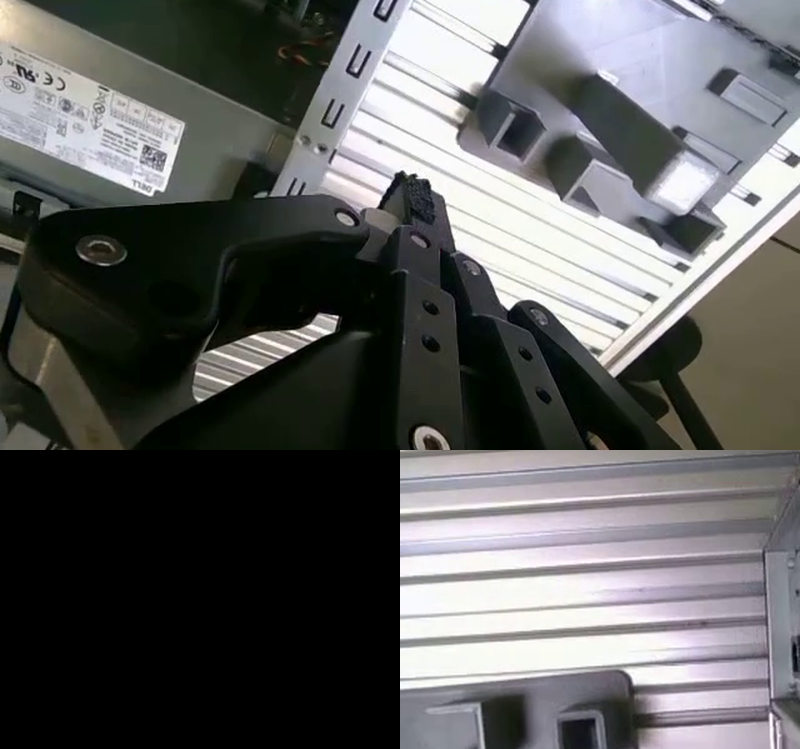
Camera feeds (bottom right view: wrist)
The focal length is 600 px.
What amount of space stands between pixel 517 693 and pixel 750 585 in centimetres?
16.1

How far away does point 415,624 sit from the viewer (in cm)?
40.8

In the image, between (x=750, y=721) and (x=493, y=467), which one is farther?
(x=493, y=467)

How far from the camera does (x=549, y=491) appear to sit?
0.395 meters

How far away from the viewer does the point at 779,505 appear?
36.5cm

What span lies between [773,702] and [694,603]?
0.079 metres

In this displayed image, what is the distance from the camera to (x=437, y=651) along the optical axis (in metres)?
0.404

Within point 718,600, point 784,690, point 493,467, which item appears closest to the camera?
point 784,690

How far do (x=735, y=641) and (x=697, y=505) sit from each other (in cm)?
8.8

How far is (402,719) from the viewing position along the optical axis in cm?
39.9

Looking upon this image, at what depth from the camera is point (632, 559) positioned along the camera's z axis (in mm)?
382

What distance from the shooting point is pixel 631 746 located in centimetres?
36.9

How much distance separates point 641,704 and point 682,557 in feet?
0.313

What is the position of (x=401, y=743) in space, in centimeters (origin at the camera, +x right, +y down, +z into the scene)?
(-12.4, 9.2, 39.7)

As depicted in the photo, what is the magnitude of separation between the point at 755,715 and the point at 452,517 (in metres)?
0.228

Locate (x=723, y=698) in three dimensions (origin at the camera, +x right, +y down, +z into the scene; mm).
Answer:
(77, 62, 365)

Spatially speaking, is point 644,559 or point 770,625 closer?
point 770,625

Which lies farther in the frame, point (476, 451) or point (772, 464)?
point (476, 451)

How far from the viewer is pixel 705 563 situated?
37.2 cm

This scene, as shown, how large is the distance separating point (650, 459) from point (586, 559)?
73 millimetres

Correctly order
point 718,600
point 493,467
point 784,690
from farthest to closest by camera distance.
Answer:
point 493,467 → point 718,600 → point 784,690

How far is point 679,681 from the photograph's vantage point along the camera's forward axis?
14.61 inches

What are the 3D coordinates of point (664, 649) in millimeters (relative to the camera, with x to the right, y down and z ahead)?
(41, 32, 374)
